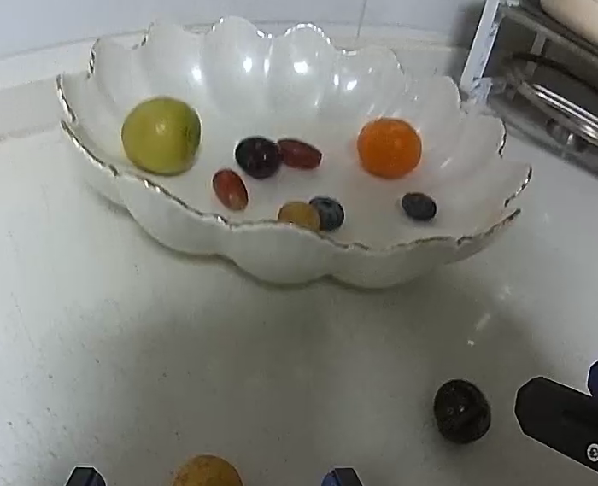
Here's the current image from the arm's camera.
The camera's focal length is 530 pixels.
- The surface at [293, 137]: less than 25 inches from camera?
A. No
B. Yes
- B
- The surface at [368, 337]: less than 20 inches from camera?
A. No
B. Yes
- B
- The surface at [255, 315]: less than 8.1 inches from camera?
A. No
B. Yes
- A
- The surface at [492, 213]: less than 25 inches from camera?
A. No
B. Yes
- B
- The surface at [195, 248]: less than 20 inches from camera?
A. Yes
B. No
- A
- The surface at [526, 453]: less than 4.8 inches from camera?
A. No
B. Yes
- A
